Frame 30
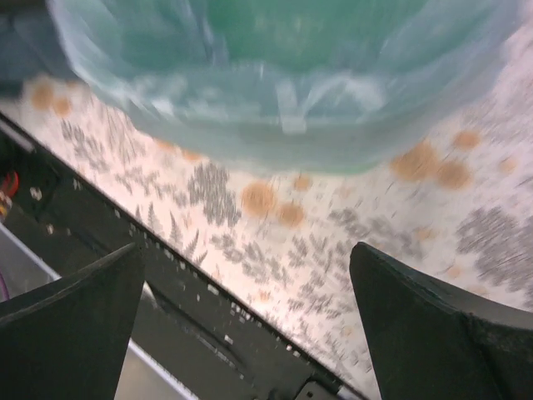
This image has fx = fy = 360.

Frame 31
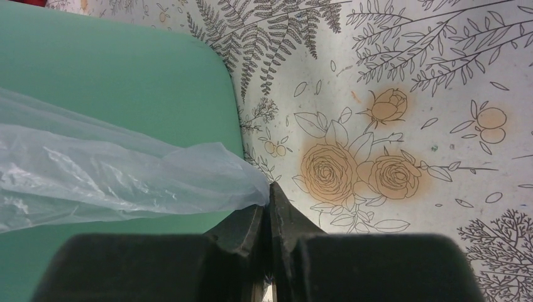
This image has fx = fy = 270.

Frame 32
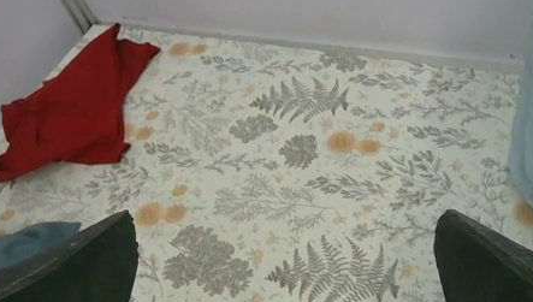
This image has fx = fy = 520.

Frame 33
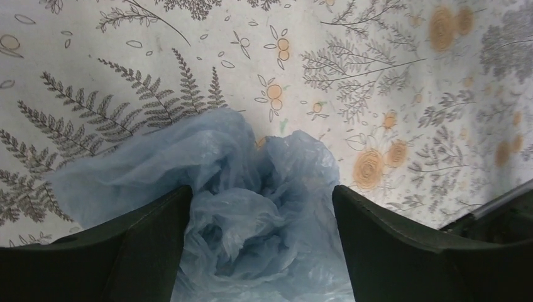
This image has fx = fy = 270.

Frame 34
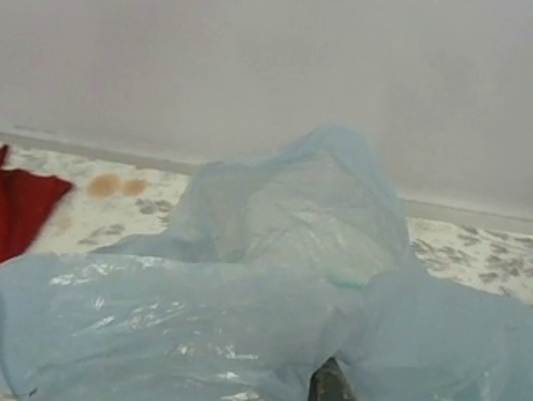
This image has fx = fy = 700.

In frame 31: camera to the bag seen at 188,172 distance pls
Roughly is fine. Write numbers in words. Thirteen centimetres.
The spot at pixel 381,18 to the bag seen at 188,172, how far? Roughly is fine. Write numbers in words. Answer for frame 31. Twelve centimetres.
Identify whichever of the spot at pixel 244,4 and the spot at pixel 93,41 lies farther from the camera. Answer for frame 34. The spot at pixel 93,41.
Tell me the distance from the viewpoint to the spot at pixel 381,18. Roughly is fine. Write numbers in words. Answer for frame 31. Fourteen centimetres.
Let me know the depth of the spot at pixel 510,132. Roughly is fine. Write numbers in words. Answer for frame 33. Thirty-eight centimetres.
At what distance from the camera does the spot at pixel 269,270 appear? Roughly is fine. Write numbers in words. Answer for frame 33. Fourteen centimetres.
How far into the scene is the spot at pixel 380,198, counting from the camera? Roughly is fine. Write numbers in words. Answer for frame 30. Thirty-nine centimetres.
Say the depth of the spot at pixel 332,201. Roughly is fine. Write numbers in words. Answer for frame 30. Forty centimetres.
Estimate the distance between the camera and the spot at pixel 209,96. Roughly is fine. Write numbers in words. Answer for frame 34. Seventy-six centimetres.
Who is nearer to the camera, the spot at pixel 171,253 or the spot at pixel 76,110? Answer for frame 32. The spot at pixel 171,253.
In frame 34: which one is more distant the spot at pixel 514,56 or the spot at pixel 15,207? The spot at pixel 15,207.
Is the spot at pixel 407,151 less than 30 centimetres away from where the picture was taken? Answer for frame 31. Yes.
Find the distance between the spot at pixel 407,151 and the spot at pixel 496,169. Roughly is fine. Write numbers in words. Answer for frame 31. Four centimetres.
